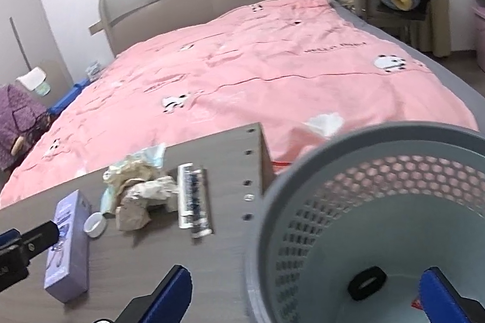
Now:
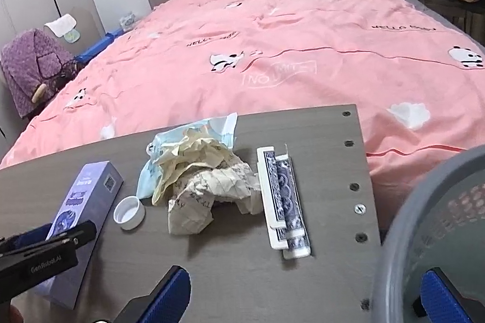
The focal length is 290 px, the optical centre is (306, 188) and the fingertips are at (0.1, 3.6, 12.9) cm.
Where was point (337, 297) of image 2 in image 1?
[227, 259]
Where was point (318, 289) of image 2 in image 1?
[214, 255]
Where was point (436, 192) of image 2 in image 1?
[300, 172]
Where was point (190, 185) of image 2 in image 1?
[129, 194]
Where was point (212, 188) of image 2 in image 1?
[143, 193]
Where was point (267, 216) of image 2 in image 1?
[179, 209]
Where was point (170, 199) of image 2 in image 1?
[118, 206]
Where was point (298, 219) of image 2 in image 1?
[204, 210]
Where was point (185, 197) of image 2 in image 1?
[126, 202]
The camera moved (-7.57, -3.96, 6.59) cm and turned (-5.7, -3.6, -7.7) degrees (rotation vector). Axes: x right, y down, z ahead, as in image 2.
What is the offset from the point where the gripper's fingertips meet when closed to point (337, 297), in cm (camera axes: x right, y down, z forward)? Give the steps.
Match in image 1: (227, 259)
Lens distortion: too large to triangulate
Estimated depth ≈ 16.9 cm
Right of the camera ≈ 2.0 cm
Down from the camera ≈ 6.7 cm
Offset = (right, down, depth) - fingertips = (2.0, 6.7, 16.9) - (0.1, 3.6, 12.9) = (1.9, 3.1, 4.0) cm
Would closing now pinch that exact spot? no
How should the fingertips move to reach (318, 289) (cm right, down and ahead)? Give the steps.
Match in image 1: (214, 255)
Lens distortion: too large to triangulate
Estimated depth ≈ 17.4 cm
Right of the camera ≈ 0.8 cm
Down from the camera ≈ 6.3 cm
Offset = (right, down, depth) - fingertips = (0.8, 6.3, 17.4) - (0.1, 3.6, 12.9) = (0.7, 2.7, 4.5) cm
Would closing now pinch that exact spot? no
